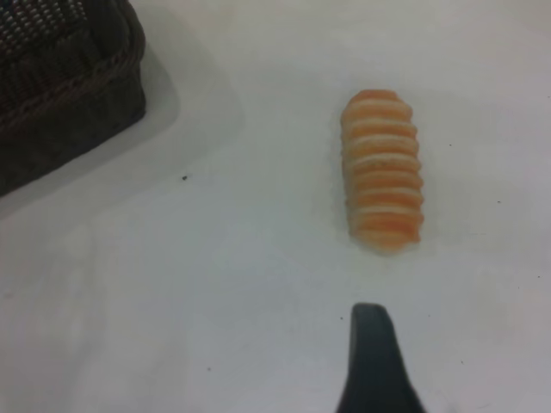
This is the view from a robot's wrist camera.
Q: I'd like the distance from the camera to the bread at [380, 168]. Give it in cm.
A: In this image, the depth of the bread at [380, 168] is roughly 42.6 cm.
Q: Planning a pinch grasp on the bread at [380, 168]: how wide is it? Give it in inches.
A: The breadth of the bread at [380, 168] is about 2.5 in.
